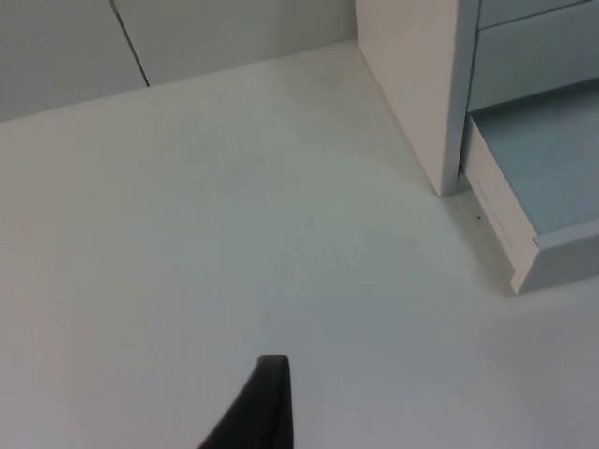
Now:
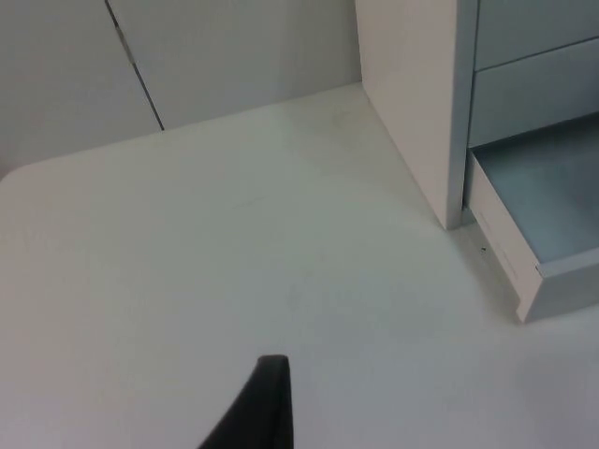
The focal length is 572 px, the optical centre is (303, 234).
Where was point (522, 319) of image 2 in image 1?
[516, 291]
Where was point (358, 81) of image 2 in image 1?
[353, 39]
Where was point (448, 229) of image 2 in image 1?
[443, 196]
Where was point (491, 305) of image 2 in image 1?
[485, 276]
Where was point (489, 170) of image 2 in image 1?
[487, 136]
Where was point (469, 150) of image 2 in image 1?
[468, 114]
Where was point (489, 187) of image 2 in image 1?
[487, 154]
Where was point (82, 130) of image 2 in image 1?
[64, 85]
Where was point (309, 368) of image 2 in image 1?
[296, 337]
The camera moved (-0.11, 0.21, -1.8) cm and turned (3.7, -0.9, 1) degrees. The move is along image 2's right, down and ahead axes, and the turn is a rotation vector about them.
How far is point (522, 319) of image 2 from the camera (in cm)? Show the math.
Match in image 1: (516, 291)
Lens distortion: small
Without the rotation = (516, 291) rotated by (-3.7, 0.9, -1) degrees = (529, 325)
Shift in x = 529 - 522 = 7 px, too small to triangulate
Estimated depth ~ 47.5 cm
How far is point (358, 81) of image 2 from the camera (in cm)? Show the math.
Match in image 1: (353, 39)
Lens distortion: small
Without the rotation = (353, 39) rotated by (-3.7, 0.9, -1) degrees = (358, 78)
Shift in y = 78 - 81 = -3 px, too small to triangulate
Estimated depth ~ 73.7 cm
